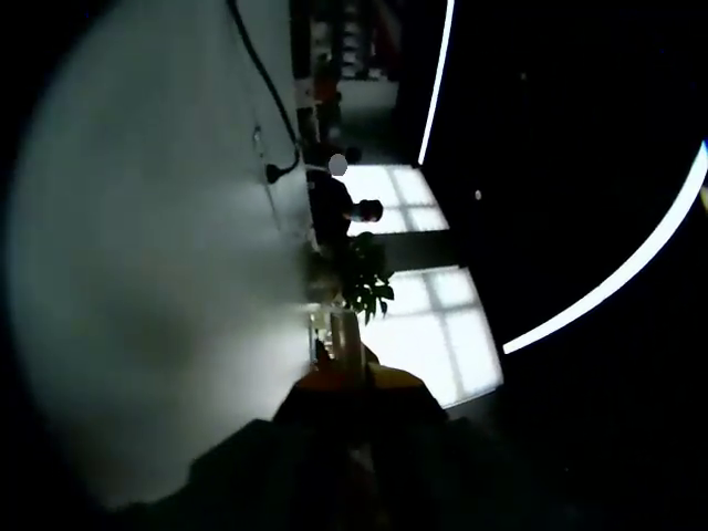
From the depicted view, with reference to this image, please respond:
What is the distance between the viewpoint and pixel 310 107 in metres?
2.26

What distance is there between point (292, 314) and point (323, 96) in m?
2.65

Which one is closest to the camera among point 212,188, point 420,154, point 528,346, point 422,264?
point 212,188

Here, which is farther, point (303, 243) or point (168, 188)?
point (303, 243)

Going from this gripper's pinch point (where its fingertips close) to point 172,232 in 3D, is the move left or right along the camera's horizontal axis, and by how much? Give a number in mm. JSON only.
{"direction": "left", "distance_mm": 133}

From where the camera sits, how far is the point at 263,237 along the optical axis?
0.37 metres

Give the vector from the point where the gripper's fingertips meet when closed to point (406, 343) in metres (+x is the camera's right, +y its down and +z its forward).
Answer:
(0.535, 0.905, 2.461)

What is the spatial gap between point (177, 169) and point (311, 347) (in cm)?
72.8

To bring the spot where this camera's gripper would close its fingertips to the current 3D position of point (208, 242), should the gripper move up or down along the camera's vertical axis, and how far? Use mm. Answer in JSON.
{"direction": "up", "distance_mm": 69}

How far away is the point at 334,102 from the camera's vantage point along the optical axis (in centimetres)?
254.6

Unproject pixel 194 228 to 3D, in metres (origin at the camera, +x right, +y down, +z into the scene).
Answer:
(-0.140, -0.028, 0.156)

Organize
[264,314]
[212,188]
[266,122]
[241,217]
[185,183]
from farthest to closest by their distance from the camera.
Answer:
[266,122], [264,314], [241,217], [212,188], [185,183]

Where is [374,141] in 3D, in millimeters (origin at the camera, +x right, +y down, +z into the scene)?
(289, -2679, 4627)

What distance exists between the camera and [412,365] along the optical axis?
245.9cm

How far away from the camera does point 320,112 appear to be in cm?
252.3

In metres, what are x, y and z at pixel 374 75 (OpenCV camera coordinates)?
(0.262, -3.743, 3.539)

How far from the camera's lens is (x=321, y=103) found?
7.925 ft

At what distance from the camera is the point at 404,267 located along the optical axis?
303.7cm

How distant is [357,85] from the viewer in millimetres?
3662

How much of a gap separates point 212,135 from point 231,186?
0.07 meters

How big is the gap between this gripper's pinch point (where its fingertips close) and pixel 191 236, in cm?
15.7

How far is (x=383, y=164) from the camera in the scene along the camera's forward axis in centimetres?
425.9

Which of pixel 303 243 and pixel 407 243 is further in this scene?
pixel 407 243

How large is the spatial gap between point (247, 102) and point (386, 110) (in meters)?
5.17

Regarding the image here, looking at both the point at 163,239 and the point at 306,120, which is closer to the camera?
the point at 163,239

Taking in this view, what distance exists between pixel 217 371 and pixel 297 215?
70.5 cm

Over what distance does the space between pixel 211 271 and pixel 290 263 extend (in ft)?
1.38
